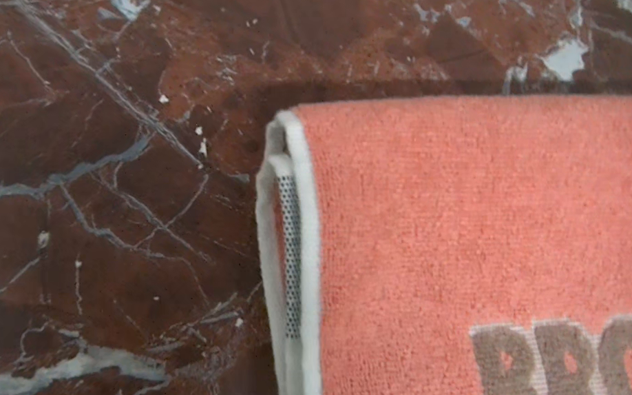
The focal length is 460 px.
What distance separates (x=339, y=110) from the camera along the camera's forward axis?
15.3 cm

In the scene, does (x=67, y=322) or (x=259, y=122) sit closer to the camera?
(x=67, y=322)

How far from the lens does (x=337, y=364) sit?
14.5cm

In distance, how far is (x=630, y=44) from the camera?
230 mm

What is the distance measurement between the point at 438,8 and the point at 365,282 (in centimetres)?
10.8

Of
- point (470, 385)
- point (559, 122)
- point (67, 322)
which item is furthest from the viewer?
point (559, 122)

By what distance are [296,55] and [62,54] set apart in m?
0.08

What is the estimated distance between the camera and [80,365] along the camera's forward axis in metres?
0.13

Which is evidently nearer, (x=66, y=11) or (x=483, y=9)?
(x=66, y=11)

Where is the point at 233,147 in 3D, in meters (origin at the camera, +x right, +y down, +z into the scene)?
(-0.030, -0.016, 0.159)

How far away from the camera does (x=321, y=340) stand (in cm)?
14.2

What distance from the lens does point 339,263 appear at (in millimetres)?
143

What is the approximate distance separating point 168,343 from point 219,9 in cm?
10.9

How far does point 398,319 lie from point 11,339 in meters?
0.12

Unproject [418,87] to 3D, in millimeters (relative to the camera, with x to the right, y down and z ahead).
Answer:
(36, -38, 190)

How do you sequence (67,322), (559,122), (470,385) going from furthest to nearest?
(559,122) > (470,385) > (67,322)

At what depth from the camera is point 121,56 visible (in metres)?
0.15

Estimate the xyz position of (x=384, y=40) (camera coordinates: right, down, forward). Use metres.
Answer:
(0.023, -0.055, 0.186)

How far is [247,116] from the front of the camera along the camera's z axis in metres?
0.16

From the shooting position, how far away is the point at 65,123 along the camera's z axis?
13.8cm

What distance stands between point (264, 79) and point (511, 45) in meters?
0.10

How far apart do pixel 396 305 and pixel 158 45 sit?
0.11 metres
